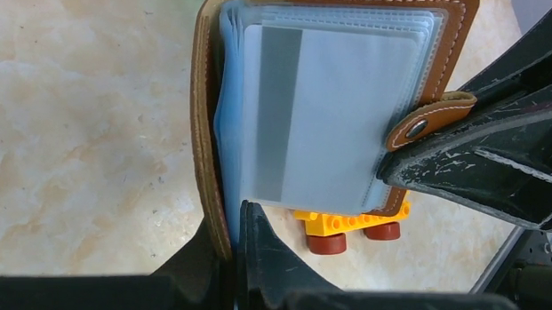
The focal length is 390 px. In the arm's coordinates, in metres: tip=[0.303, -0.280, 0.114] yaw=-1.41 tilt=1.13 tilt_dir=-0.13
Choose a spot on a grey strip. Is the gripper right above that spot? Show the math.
Grey strip: pixel (282, 38)
Going straight down, the gripper lands at: (153, 219)
Offset right in the picture ≈ -0.012 m (as if seen from straight overhead; perspective puts the point's pixel right of the landing spot)
Offset up in the picture ≈ 0.050 m
Picture right, in the arm's axes = (cos(yaw), sin(yaw)) = (cos(-1.41), sin(-1.41)) = (0.160, -0.987)
Picture up, in the arm's axes = (-sin(yaw), cos(yaw)) = (0.987, 0.160)
Move = offset right · picture right + offset up · picture up = -0.012 · (0.160, -0.987) + 0.050 · (0.987, 0.160) = (0.047, 0.020) m
New position = tip + move = (0.303, -0.280) + (0.047, 0.020) = (0.350, -0.260) m
Distance to move = √(0.047² + 0.020²) = 0.051 m
Lined up (within 0.02 m)? 0.051 ≥ 0.02, so no
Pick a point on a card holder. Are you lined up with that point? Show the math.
Card holder: pixel (452, 0)
Going straight down, the gripper lands at: (153, 219)
Offset right in the picture ≈ 0.028 m
Offset up in the picture ≈ 0.059 m
Picture right, in the arm's axes = (cos(yaw), sin(yaw)) = (cos(-1.41), sin(-1.41)) = (0.160, -0.987)
Picture up, in the arm's axes = (-sin(yaw), cos(yaw)) = (0.987, 0.160)
Move = offset right · picture right + offset up · picture up = 0.028 · (0.160, -0.987) + 0.059 · (0.987, 0.160) = (0.063, -0.018) m
New position = tip + move = (0.303, -0.280) + (0.063, -0.018) = (0.366, -0.298) m
Distance to move = √(0.063² + (-0.018)²) = 0.066 m
Lined up (within 0.02 m)? 0.066 ≥ 0.02, so no
